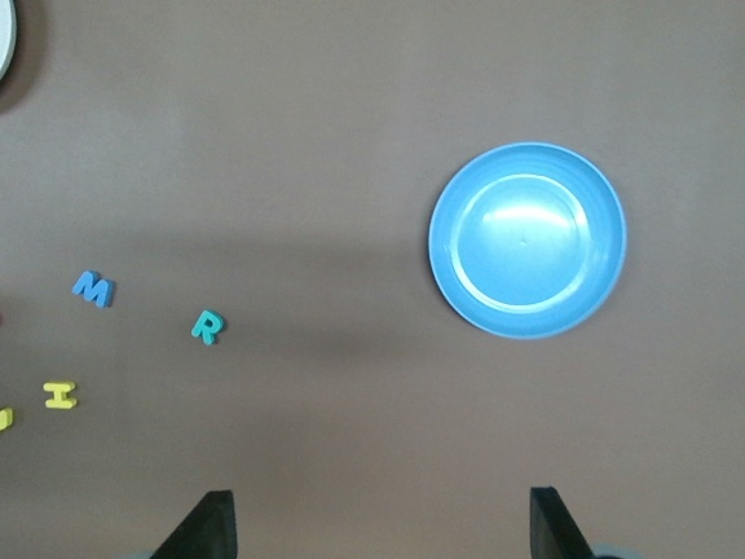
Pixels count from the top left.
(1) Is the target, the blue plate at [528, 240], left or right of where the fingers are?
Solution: right
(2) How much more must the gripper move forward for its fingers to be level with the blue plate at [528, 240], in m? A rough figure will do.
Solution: ~0.37m
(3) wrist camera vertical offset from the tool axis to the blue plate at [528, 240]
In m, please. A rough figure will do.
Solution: 0.09m up
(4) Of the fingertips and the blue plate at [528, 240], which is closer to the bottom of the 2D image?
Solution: the fingertips
